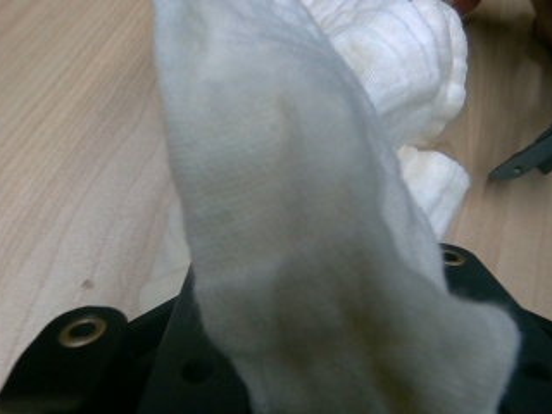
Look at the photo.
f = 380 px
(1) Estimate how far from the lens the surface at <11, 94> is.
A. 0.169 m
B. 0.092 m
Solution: A
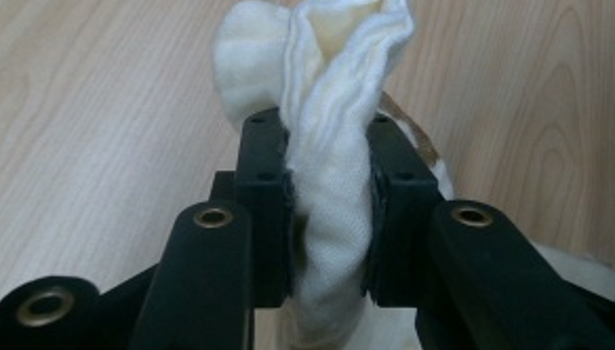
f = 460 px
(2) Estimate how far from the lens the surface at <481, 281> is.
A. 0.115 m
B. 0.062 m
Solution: B
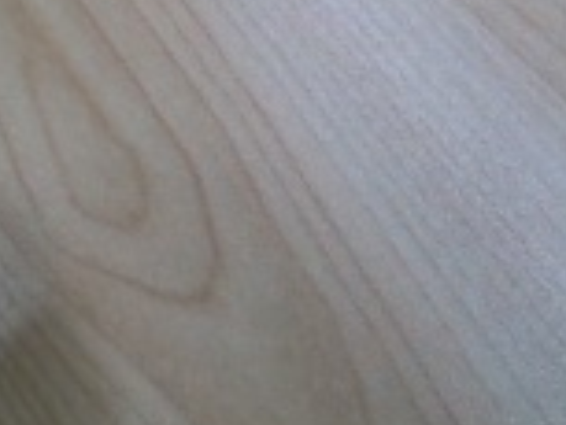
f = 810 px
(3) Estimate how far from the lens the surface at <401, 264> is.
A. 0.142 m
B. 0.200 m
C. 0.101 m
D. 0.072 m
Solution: C
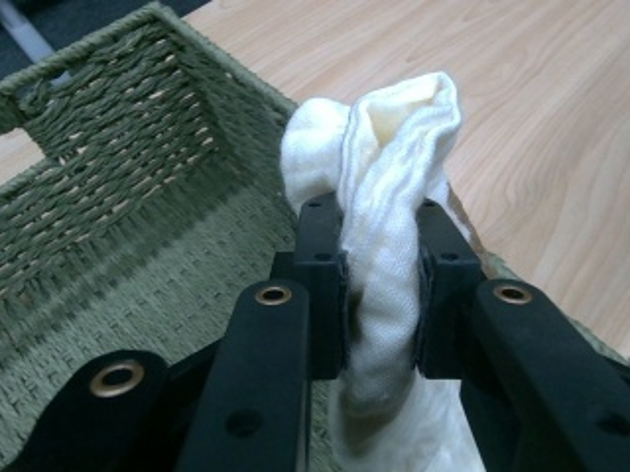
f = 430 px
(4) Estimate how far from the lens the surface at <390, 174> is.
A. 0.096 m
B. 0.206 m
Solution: A
